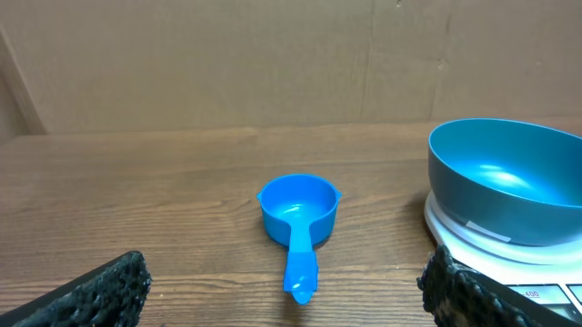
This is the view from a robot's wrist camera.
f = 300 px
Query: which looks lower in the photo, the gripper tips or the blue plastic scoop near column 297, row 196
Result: the gripper tips
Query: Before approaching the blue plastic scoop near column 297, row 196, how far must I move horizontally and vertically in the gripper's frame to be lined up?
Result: 0.7 cm to the right, 12.8 cm down
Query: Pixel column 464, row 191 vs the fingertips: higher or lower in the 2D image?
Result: higher
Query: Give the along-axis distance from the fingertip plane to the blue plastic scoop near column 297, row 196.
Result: 24.6 cm
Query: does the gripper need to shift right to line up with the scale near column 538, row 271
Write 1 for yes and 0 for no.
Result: 1
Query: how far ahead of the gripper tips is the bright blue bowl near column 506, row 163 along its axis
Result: 25.0 cm
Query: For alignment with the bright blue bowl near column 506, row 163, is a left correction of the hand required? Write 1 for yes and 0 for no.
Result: 0
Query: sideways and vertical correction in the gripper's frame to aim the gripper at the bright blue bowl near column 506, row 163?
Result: 25.9 cm to the right, 8.3 cm down
